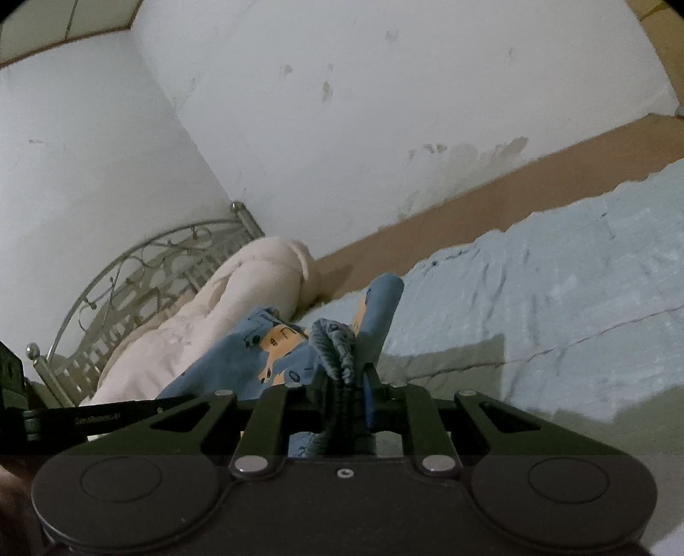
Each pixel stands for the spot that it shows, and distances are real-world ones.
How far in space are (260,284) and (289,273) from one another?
11.8 cm

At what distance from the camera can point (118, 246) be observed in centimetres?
130.5

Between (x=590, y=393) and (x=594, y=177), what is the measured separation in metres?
0.690

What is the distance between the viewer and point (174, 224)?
156.9cm

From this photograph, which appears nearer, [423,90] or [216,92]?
[423,90]

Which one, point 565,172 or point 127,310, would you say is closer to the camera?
point 565,172

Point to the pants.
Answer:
[240, 364]

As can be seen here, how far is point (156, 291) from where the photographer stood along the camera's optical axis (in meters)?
1.417

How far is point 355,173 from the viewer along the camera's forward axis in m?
1.422

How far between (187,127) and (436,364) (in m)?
2.160

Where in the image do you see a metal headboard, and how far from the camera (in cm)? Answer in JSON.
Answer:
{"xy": [141, 277], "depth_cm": 137.3}

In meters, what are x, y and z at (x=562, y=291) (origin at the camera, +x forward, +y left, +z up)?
(0.284, -0.230, 0.001)

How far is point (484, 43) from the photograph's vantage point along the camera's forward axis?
32.65 inches

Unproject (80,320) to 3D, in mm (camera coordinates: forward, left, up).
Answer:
(1089, 1227, -129)

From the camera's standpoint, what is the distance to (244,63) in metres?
1.298

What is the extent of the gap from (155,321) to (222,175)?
1.010 meters

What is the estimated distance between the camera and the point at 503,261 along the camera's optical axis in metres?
0.423

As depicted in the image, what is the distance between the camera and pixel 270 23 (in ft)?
3.650

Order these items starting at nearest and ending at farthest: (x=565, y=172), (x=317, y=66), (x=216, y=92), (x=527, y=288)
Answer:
(x=527, y=288)
(x=565, y=172)
(x=317, y=66)
(x=216, y=92)
